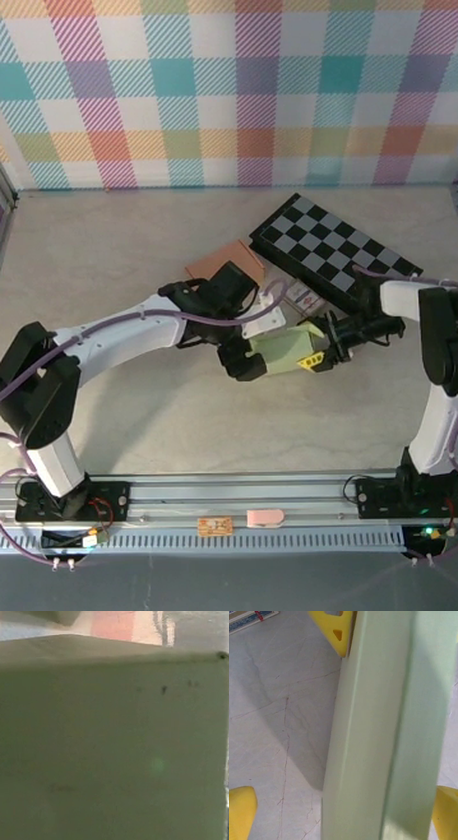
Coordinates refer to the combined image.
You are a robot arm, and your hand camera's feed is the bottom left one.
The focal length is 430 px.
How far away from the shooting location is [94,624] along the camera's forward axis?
166mm

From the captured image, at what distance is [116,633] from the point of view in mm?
186

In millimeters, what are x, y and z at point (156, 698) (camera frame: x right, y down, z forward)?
(5, -3, 53)

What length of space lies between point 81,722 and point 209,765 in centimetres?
1.7

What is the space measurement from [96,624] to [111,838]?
123 millimetres

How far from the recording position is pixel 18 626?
0.649 feet

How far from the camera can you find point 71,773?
53 mm

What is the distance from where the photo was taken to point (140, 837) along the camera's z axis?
0.183 feet

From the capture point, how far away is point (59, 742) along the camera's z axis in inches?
2.03

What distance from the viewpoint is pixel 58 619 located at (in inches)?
6.38

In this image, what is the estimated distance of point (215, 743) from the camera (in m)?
0.056

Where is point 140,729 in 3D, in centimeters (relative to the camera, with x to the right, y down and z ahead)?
(0.3, 0.0, 5.3)
